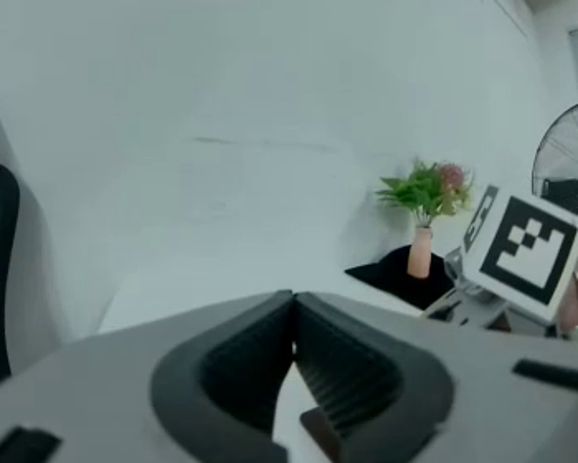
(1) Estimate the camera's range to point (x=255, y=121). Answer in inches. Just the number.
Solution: 18.8
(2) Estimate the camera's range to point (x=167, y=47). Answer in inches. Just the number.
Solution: 14.5
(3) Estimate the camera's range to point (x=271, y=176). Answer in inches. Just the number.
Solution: 20.5
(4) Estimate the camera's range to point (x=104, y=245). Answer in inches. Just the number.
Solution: 16.6
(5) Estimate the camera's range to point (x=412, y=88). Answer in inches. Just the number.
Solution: 25.0
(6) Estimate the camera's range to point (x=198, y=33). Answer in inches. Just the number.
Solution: 15.0
